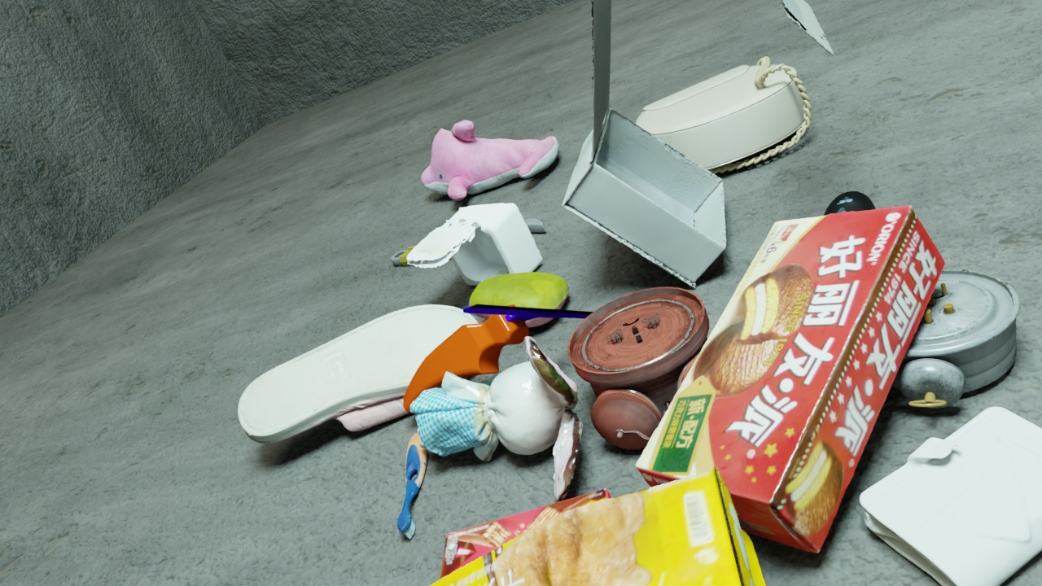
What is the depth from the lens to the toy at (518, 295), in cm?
83.2
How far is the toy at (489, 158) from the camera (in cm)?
125.8
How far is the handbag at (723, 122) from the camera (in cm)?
99.3
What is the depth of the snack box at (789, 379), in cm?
51.3
